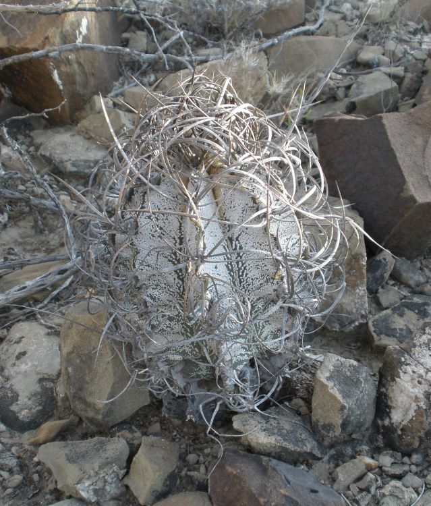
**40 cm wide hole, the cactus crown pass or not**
yes

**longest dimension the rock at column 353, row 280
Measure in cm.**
about 10.9 cm

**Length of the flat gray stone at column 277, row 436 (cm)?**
about 6.5 cm

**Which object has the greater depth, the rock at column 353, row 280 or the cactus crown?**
the rock

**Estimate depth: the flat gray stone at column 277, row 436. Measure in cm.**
about 59.1 cm

